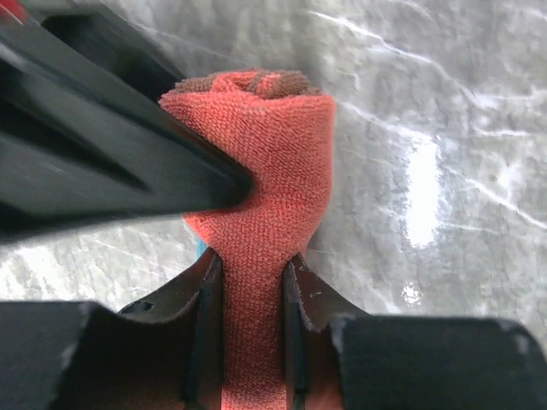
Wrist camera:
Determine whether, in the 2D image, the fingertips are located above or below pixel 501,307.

above

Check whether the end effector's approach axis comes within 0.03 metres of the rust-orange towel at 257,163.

no

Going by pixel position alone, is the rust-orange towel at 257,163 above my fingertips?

yes

